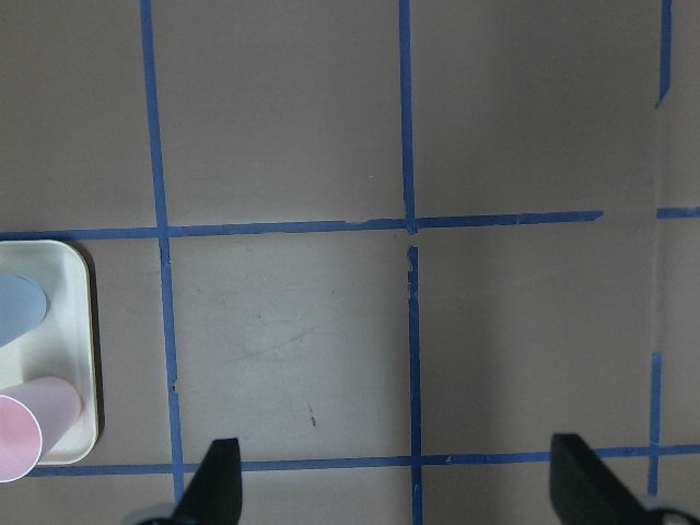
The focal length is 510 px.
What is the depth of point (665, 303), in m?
0.500
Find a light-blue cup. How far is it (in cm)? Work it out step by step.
Pixel: (23, 298)
Edges: (23, 276), (23, 334)
Apparent size = 334 − 276 = 58 px
True size ≈ 5.6 cm
Depth = focal length × true size ÷ apparent size = 510 × 5.6 ÷ 58 = 49.2 cm
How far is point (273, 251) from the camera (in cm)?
49.3
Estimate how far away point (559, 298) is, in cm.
49.9
